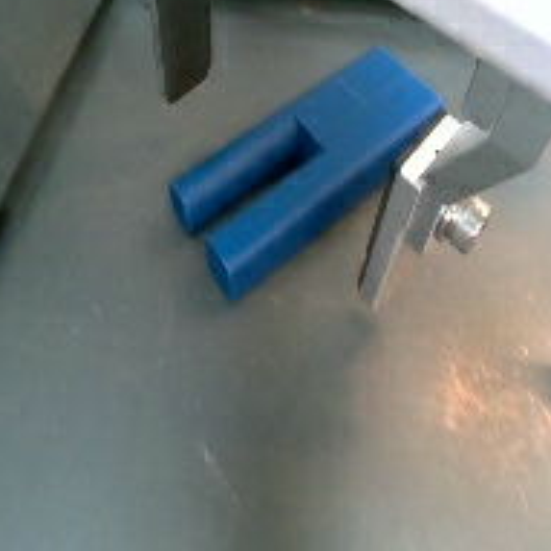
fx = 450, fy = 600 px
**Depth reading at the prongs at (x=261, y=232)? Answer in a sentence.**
That's 143 millimeters.

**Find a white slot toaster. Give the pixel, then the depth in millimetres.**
I don't see the white slot toaster anywhere in the frame.

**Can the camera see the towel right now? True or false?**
false

